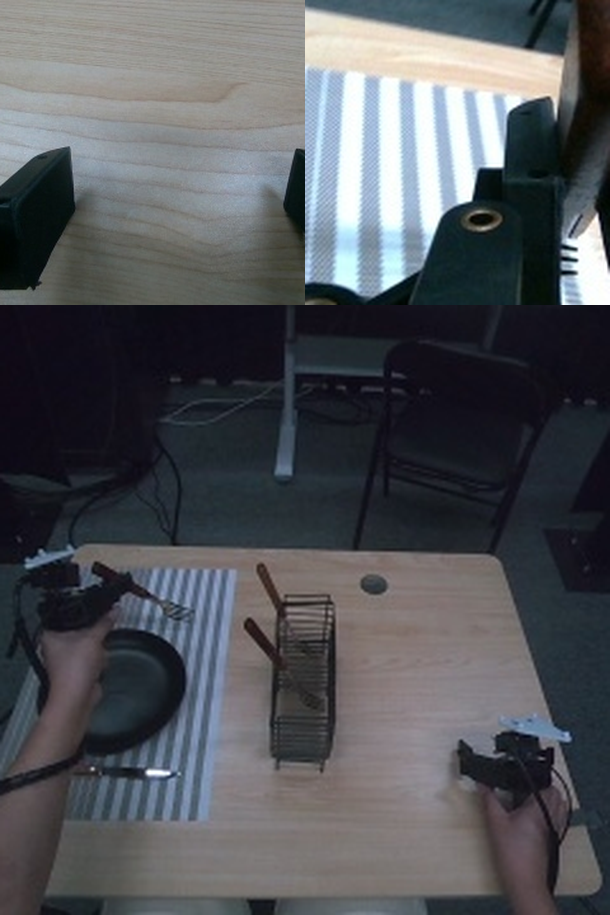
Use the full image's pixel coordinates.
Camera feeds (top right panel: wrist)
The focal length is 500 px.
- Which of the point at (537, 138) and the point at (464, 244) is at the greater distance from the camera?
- The point at (537, 138)
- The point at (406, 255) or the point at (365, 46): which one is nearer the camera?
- The point at (406, 255)
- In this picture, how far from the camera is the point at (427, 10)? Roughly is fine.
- 135 cm
